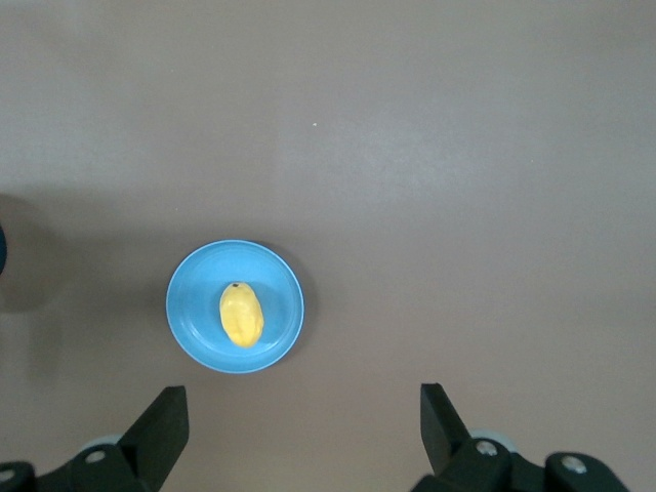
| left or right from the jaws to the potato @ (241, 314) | left |
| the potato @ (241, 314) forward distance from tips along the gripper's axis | 0.362 meters |
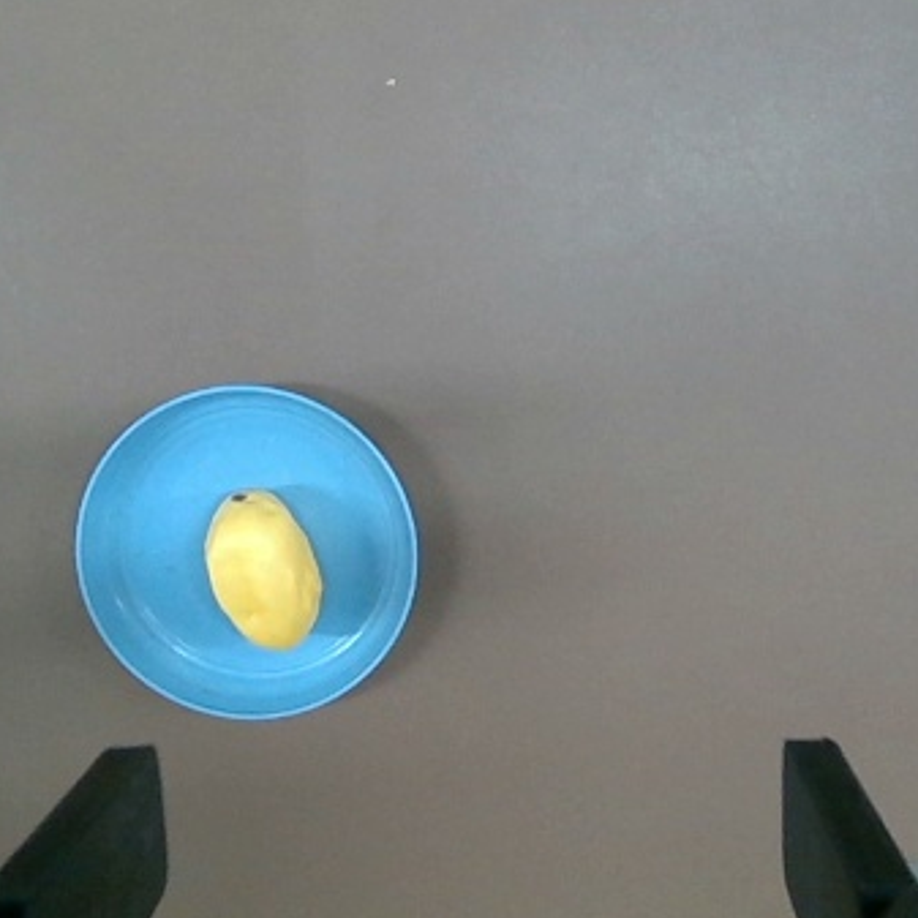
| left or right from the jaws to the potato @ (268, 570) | left |
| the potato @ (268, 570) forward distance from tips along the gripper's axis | 0.399 meters |
